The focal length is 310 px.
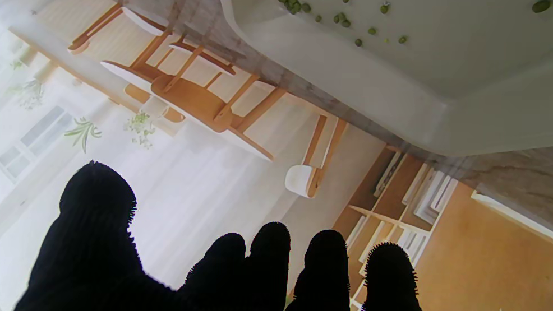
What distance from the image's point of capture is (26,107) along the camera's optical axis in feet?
1.84

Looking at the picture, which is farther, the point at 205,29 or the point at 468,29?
the point at 205,29

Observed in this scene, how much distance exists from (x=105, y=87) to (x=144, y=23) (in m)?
0.17

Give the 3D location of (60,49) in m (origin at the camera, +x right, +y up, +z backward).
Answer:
(-0.455, 0.225, -0.614)

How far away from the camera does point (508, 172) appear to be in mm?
351

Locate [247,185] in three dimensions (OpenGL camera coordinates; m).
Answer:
(-0.045, -0.046, -0.460)

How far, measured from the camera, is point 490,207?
44.3 centimetres

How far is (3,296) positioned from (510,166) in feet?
2.20

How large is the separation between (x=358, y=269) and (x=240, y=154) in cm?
23.5

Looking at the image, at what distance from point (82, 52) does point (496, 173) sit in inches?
28.93

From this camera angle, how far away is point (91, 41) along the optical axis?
62.1cm

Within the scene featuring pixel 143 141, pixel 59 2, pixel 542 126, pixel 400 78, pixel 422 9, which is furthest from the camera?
pixel 59 2

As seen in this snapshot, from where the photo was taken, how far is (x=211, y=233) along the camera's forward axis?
0.43 meters

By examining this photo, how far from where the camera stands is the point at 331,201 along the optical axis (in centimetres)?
44.9

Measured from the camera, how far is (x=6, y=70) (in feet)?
1.95

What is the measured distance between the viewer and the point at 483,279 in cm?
40.0

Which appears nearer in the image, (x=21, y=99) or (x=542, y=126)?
(x=542, y=126)

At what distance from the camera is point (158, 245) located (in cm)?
42.3

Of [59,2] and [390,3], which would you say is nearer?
[390,3]

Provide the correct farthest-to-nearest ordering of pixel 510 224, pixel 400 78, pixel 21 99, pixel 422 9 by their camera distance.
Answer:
pixel 21 99 → pixel 510 224 → pixel 400 78 → pixel 422 9

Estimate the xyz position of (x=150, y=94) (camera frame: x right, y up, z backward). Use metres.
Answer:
(-0.228, 0.110, -0.539)

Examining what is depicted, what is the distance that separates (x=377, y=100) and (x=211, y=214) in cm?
27.6

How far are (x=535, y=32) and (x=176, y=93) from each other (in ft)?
1.57
